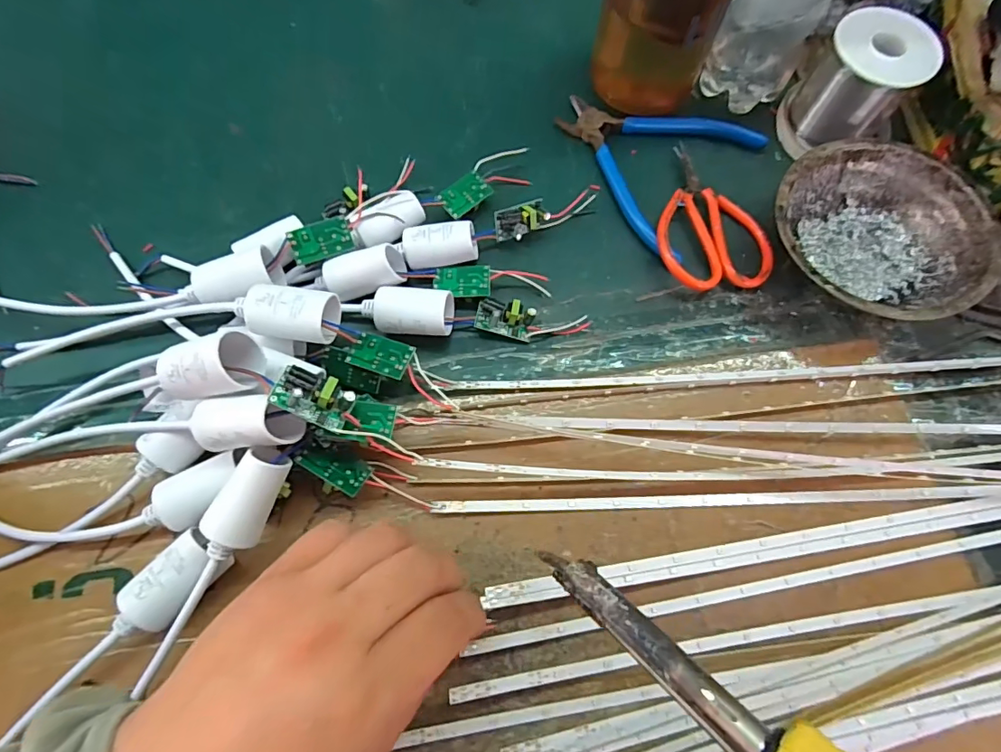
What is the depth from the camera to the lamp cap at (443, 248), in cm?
31.8
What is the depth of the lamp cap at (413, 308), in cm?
30.5
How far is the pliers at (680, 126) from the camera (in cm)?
35.8
